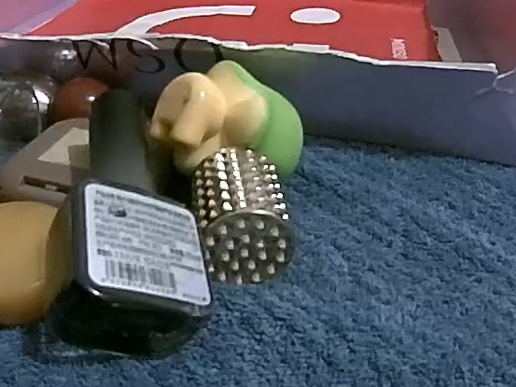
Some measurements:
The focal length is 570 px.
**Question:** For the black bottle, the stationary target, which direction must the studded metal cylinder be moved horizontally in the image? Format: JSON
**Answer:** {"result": "left"}

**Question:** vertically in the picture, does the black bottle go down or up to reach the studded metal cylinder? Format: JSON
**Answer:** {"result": "up"}

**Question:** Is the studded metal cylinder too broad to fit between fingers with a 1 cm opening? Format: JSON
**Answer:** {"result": true}

